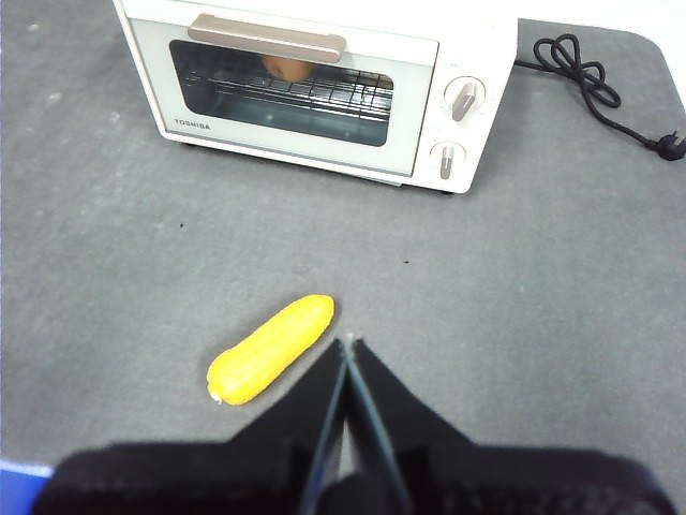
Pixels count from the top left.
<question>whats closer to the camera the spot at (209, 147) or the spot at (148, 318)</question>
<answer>spot at (148, 318)</answer>
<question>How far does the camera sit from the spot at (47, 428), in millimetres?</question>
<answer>401</answer>
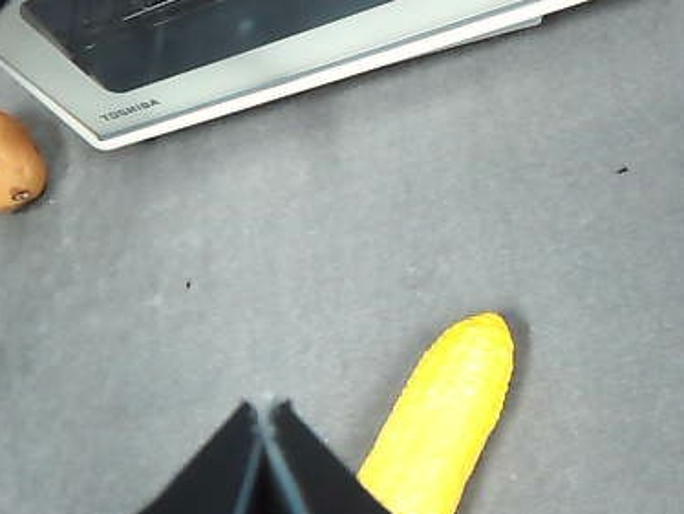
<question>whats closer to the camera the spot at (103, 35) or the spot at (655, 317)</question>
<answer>spot at (655, 317)</answer>
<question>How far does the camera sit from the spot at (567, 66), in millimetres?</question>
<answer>457</answer>
